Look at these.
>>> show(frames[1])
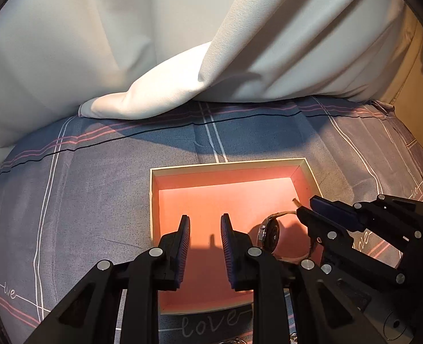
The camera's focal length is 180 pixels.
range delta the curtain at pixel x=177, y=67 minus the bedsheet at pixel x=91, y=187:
-4.4 cm
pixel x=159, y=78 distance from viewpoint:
18.5 cm
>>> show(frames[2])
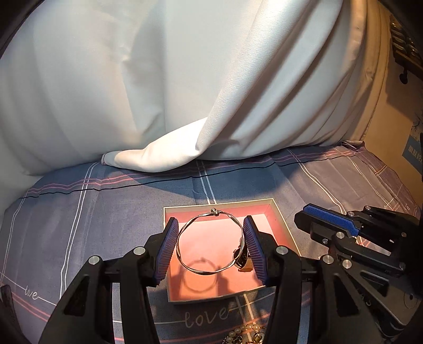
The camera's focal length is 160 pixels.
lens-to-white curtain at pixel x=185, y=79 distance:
23.3 cm
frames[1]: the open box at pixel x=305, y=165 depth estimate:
21.0 cm
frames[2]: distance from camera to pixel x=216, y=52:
19.2 cm
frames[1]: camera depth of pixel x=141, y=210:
20.2 cm
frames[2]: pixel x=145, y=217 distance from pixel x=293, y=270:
27.8 cm
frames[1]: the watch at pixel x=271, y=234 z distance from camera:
15.8 cm
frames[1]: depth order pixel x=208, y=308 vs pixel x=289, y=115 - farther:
Pixel x=289, y=115
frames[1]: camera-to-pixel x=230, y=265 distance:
7.7 cm
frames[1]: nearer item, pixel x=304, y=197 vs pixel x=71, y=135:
Pixel x=304, y=197
